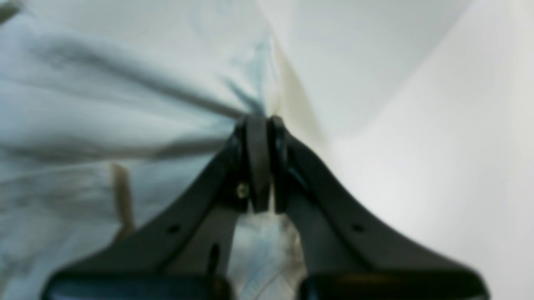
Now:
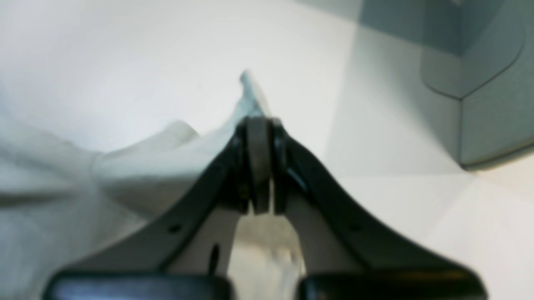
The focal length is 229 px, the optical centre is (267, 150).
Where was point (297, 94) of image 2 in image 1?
out of view
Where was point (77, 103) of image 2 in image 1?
out of view
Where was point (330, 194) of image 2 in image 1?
on the gripper
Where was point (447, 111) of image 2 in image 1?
out of view
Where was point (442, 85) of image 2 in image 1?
out of view
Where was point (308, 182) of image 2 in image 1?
on the gripper
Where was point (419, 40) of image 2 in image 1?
out of view
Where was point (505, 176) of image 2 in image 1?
out of view
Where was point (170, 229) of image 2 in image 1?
on the gripper
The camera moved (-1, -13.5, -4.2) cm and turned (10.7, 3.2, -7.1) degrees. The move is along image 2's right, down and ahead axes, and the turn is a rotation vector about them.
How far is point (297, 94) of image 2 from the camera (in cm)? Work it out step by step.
Same point in image 1: out of view, so can't triangulate
Depth by eye ≈ 27.8 cm
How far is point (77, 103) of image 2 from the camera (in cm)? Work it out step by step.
Same point in image 1: out of view, so can't triangulate
Depth by eye ≈ 23.3 cm
